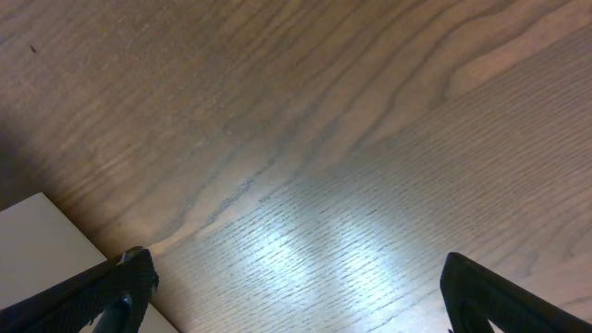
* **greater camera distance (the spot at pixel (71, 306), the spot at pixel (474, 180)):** spot at pixel (474, 180)
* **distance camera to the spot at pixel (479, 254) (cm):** 25.6
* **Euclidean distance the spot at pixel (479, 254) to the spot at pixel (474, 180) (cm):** 7.1
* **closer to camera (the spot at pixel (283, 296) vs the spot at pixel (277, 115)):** spot at pixel (277, 115)
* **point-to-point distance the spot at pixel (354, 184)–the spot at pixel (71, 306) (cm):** 19.7
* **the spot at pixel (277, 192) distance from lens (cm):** 23.8
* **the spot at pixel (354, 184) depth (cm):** 23.5
